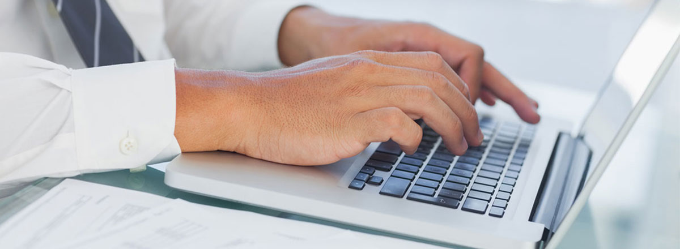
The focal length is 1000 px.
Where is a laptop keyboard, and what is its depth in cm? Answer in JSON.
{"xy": [453, 172], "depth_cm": 68.4}
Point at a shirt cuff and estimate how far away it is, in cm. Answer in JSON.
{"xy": [124, 115], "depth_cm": 65.2}
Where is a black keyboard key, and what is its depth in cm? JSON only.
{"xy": [434, 200], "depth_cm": 61.7}
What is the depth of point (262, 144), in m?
0.67
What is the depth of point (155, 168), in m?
0.67
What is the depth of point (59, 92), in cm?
64.0
